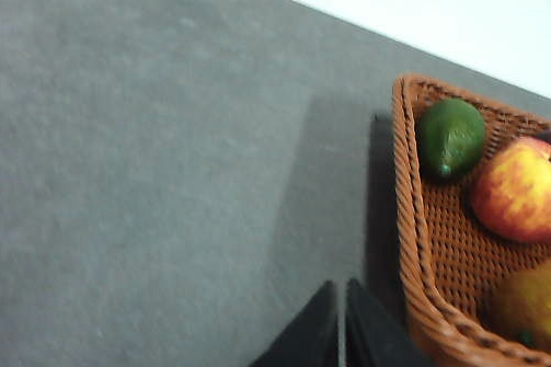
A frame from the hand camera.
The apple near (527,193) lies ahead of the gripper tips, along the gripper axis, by 200 millimeters.
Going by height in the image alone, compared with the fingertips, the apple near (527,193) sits higher.
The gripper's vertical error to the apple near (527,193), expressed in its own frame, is 56 millimeters down.
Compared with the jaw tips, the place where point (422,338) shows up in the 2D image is lower.
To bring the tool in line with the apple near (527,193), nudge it right.
